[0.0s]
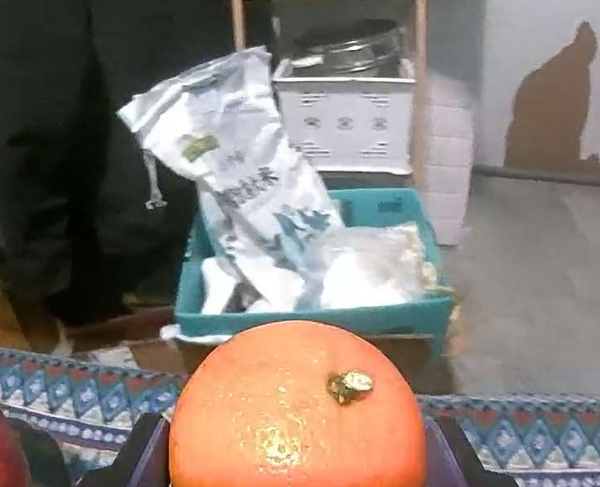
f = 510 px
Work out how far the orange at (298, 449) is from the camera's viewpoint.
The camera sees the orange at (298, 449) at a depth of 3.6 inches.
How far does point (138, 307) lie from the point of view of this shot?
Seen from the camera, point (138, 307) lies at a depth of 39.5 inches.
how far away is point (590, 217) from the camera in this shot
From the lens, point (590, 217) is about 56.8 inches away.
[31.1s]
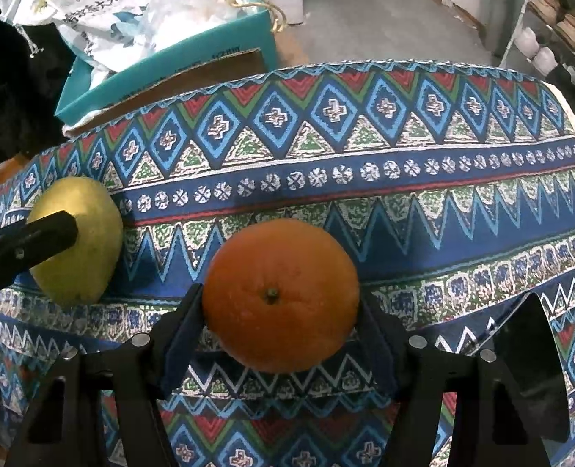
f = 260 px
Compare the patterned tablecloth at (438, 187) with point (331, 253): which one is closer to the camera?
In this photo, of the patterned tablecloth at (438, 187) and point (331, 253), the one closer to the camera is point (331, 253).
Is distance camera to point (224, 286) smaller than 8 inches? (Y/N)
Y
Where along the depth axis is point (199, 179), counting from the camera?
Relative to the camera, point (199, 179) sits at a depth of 5.9 inches.
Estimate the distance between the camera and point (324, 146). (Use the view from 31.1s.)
Seen from the camera, point (324, 146) lies at a depth of 5.8 inches.
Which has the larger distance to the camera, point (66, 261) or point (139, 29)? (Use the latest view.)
Of the pair point (66, 261) and point (139, 29), the one farther out is point (139, 29).
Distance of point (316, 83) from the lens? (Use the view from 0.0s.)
The depth at point (316, 83) is 30.0 inches.
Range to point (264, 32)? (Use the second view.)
The estimated depth of point (264, 32) from the camera is 10.3 inches.
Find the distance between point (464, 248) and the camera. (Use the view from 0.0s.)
The distance from the camera to point (464, 248) comes out to 51.8 inches.
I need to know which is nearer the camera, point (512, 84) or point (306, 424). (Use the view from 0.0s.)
Of point (512, 84) and point (306, 424), the shallower in depth is point (306, 424).
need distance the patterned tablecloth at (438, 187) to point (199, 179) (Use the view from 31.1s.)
The distance of the patterned tablecloth at (438, 187) from point (199, 179) is about 5.8 inches.
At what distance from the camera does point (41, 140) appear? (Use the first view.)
By my estimate, point (41, 140) is 23.9 inches from the camera.
